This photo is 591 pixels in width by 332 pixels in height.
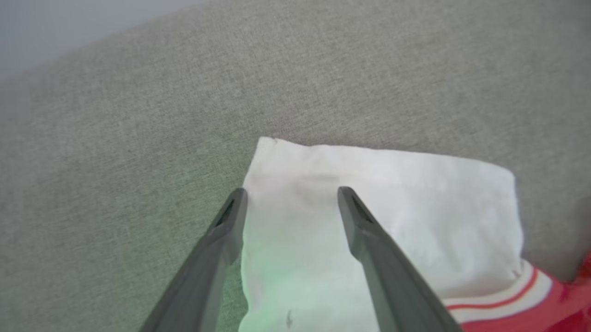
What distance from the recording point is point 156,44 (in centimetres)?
14.6

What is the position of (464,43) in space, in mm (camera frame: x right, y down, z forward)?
(126, -86, 166)

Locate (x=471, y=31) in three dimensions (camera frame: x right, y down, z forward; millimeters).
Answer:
(134, -97, 169)

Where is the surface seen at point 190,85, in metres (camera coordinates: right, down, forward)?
(-0.070, -0.048, 0.152)

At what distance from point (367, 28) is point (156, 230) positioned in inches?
7.82

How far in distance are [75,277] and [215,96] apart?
0.479ft

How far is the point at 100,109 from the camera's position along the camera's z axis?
145 mm

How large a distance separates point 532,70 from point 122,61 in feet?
0.96

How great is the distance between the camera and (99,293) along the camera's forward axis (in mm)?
135

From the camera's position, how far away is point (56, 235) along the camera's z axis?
0.459 feet

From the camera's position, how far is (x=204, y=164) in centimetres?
14.6

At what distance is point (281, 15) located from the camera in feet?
0.53

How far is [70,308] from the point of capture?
0.441 ft

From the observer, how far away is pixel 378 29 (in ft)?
0.54

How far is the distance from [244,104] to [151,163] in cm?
7.1

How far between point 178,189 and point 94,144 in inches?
2.58

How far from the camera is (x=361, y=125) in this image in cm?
15.2

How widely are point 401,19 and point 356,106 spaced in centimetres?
7.8
